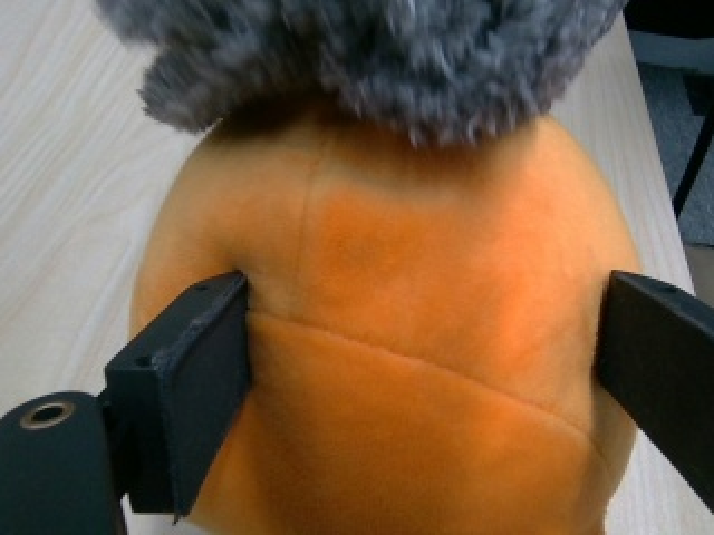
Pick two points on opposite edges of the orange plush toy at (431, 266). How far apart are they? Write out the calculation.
Actual size ≈ 10.1 cm
Endpoints: (143, 266), (637, 266)
Size in the image = 637 − 143 = 494 px
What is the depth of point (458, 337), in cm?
8.1
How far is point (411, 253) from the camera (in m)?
0.08
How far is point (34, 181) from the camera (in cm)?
22.6
